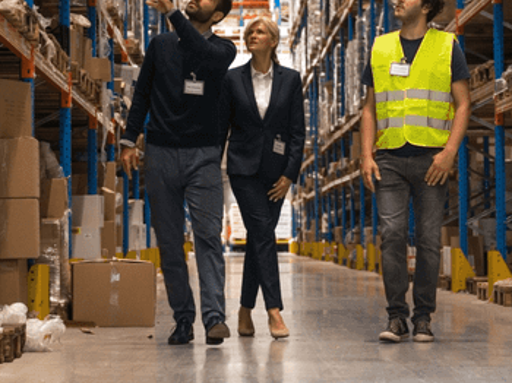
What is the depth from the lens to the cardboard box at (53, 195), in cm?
691.8
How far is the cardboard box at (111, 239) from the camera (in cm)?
920.3
